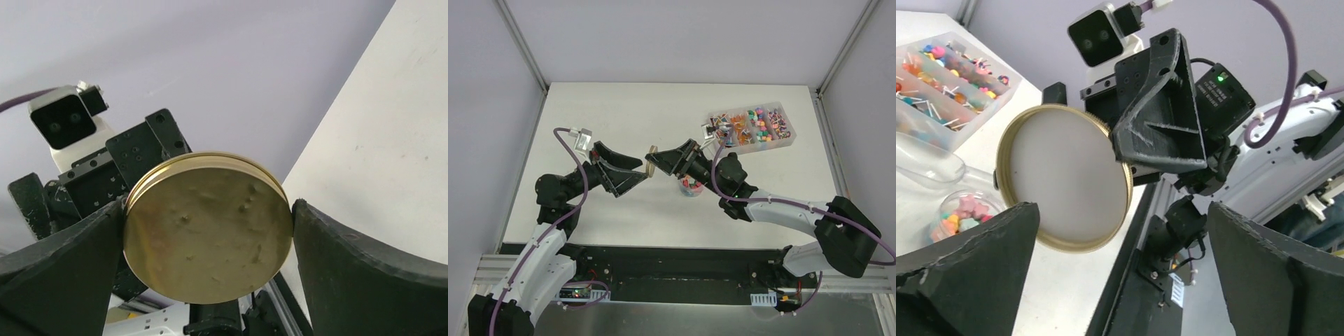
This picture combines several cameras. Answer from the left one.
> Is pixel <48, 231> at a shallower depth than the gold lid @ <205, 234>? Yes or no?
No
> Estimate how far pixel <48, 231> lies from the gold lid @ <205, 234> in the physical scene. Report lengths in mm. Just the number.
160
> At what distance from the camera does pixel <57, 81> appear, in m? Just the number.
0.599
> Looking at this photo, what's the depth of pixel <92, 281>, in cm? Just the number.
10.1
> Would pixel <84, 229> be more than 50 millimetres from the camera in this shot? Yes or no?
Yes
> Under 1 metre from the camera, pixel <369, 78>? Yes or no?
Yes
